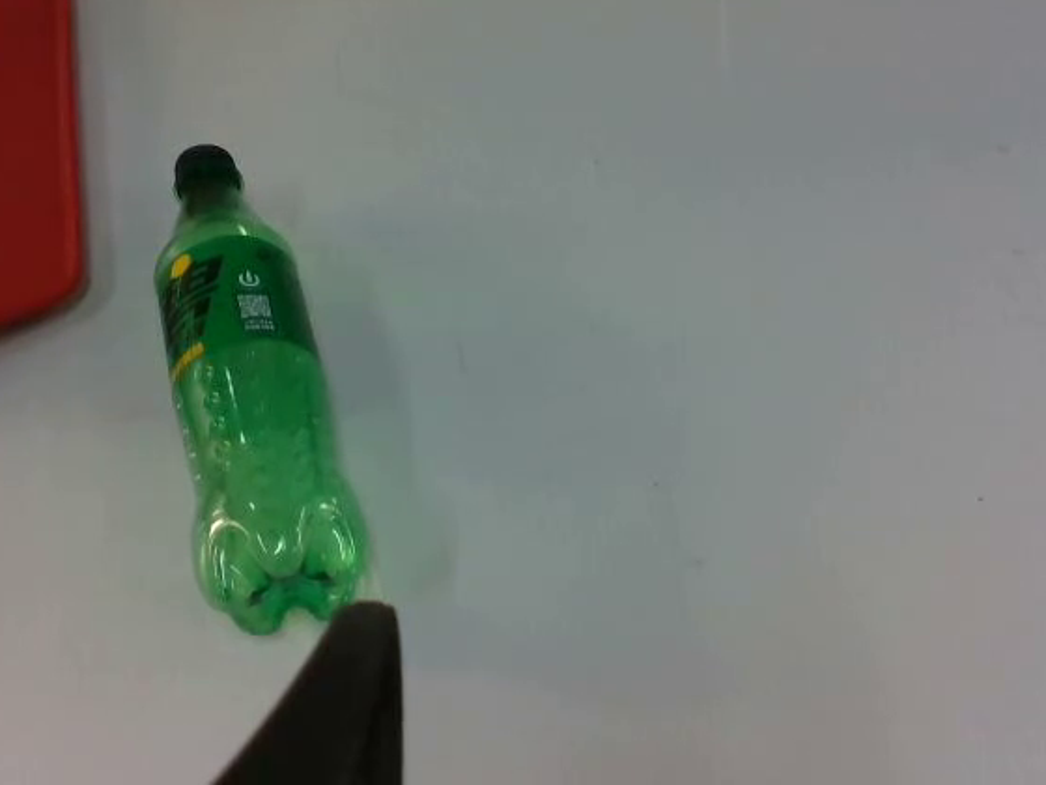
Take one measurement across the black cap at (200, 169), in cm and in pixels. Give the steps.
Real size ≈ 2.8 cm
Edges: (175, 174), (234, 163)
Size in pixels = √((234 - 175)² + (174 - 163)²) = 60 px
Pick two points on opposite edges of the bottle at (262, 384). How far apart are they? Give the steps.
Real size ≈ 5.8 cm
Edges: (173, 398), (323, 376)
Size in pixels = √((323 - 173)² + (398 - 376)²) = 152 px
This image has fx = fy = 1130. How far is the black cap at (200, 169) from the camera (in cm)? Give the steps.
Distance = focal length · real size / size in pixels = 1130 · 2.8 / 60 = 52.7 cm
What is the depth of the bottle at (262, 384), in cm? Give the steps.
Distance = focal length · real size / size in pixels = 1130 · 5.8 / 152 = 43.1 cm
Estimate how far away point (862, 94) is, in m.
0.62
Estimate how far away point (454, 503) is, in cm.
46.1
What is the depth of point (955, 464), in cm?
46.8
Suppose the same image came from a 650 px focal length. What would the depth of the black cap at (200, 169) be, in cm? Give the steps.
Distance = focal length · real size / size in pixels = 650 · 2.8 / 60 = 30.3 cm
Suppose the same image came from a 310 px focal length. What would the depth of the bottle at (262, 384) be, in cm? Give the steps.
Distance = focal length · real size / size in pixels = 310 · 5.8 / 152 = 11.8 cm
